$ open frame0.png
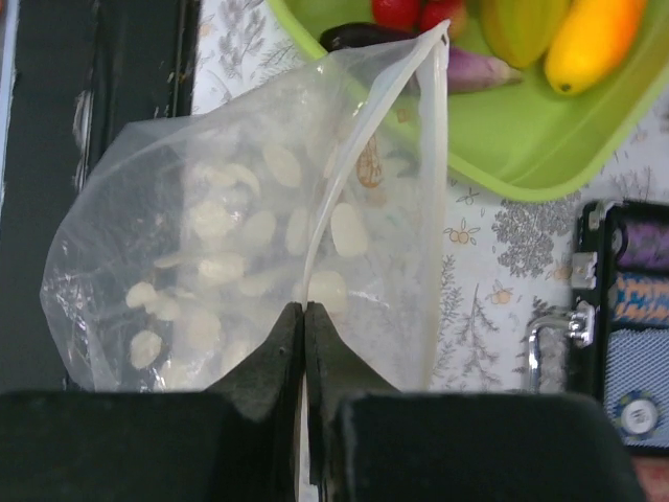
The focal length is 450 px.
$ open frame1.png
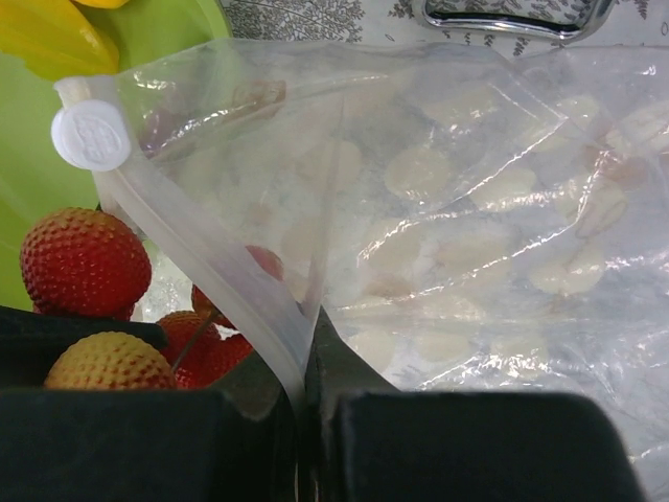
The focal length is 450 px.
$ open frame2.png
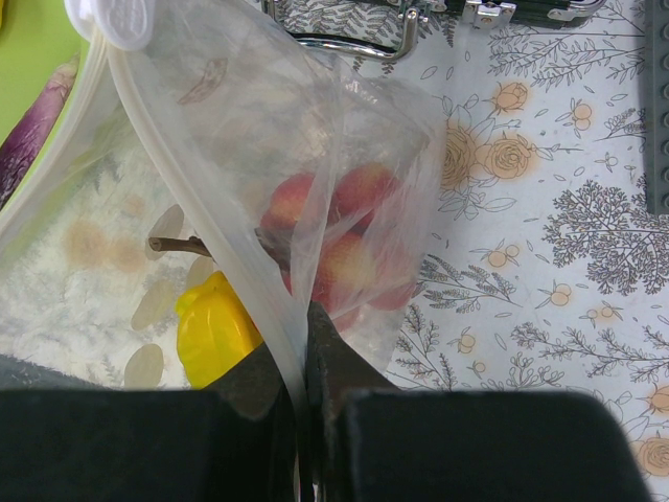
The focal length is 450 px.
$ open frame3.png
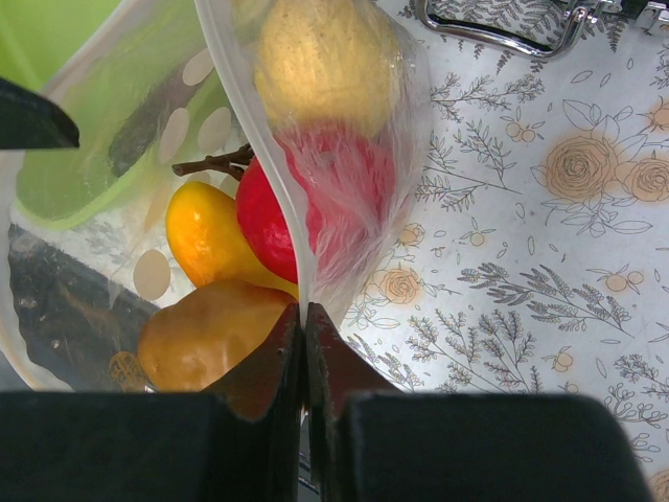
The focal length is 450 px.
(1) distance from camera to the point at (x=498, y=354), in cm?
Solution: 32.5 centimetres
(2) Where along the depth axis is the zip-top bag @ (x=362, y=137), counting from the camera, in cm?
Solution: 20.0 centimetres
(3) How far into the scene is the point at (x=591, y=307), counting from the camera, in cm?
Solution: 30.5 centimetres
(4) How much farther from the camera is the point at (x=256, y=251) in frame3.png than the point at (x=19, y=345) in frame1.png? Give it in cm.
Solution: 9.7 centimetres
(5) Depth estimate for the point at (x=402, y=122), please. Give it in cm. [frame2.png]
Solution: 29.7 centimetres
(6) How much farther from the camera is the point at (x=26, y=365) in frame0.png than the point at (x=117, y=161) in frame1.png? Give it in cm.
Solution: 21.9 centimetres
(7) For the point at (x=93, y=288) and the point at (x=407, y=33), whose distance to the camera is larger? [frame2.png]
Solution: the point at (x=93, y=288)
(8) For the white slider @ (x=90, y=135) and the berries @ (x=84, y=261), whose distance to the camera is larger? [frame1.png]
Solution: the berries
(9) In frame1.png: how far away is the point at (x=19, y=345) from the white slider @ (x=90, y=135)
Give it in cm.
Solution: 5.9 centimetres
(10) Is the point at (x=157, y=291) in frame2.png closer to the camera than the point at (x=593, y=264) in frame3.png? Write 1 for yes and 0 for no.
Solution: 0
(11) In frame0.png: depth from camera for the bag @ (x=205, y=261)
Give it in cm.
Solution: 34.4 centimetres
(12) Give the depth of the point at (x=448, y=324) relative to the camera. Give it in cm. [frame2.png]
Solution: 31.9 centimetres
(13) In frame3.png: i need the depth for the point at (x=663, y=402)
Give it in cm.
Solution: 29.6 centimetres
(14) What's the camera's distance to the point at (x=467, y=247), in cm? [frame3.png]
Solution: 32.6 centimetres
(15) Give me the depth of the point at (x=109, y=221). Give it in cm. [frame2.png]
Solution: 35.3 centimetres
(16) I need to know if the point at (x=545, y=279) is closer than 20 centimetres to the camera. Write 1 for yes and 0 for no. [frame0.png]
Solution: 0
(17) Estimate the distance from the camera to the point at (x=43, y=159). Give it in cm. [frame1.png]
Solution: 36.7 centimetres
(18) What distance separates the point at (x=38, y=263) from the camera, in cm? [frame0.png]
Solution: 32.9 centimetres
